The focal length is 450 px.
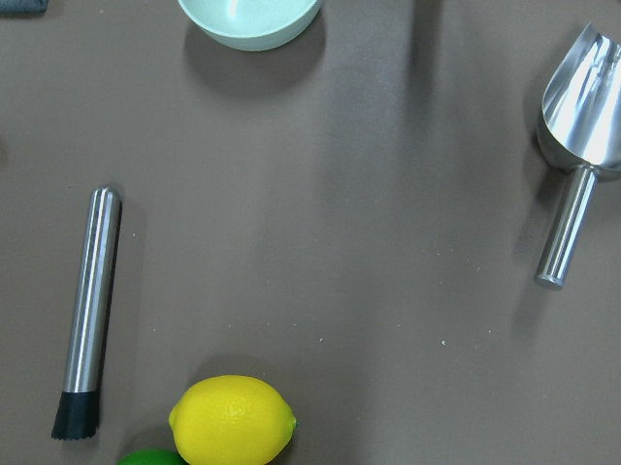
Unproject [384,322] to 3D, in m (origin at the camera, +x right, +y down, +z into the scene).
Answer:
(0.059, 0.074, 0.362)

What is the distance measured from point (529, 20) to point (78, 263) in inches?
17.92

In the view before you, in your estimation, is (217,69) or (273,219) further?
(217,69)

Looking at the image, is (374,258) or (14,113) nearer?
(374,258)

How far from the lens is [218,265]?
385 millimetres

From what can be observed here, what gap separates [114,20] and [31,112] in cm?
12.1

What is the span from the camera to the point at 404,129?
39.0cm

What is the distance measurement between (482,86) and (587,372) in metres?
0.25

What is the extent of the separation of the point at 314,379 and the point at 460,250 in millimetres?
158

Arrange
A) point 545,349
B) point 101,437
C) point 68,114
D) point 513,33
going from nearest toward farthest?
point 545,349
point 101,437
point 513,33
point 68,114

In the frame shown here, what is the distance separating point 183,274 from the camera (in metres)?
0.39

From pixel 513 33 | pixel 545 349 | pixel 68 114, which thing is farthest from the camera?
pixel 68 114

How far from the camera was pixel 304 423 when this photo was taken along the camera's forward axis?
35.4cm

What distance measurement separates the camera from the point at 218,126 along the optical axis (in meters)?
0.41

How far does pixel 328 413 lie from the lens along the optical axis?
1.161 feet

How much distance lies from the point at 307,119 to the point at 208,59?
0.375ft

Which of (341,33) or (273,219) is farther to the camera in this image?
(341,33)

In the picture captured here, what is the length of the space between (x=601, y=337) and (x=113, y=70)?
485 millimetres

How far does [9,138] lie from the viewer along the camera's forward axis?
1.409 ft

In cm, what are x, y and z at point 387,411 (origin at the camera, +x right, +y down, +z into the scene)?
(5.9, 14.1, 35.0)

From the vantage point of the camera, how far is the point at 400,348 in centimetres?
35.7

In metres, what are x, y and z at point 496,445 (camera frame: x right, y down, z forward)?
(0.139, 0.162, 0.337)

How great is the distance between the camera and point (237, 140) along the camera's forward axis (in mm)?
404
